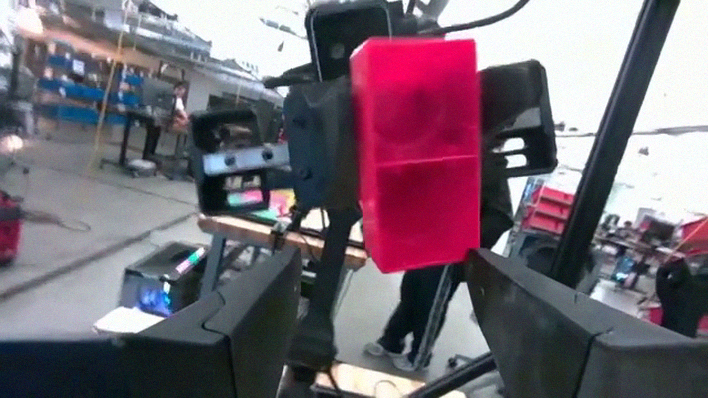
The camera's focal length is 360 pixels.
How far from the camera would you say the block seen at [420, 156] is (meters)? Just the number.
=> 0.10
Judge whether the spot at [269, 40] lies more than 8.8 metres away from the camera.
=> No
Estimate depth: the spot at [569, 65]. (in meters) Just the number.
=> 3.40
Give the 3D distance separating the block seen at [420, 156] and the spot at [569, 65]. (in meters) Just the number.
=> 4.08
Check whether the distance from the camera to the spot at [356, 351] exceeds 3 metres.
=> No
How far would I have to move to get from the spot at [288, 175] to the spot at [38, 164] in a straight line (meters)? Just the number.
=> 6.02
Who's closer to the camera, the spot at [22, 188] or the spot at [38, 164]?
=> spot at [22, 188]
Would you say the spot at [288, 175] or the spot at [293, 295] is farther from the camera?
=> spot at [288, 175]
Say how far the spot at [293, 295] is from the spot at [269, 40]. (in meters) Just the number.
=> 5.62
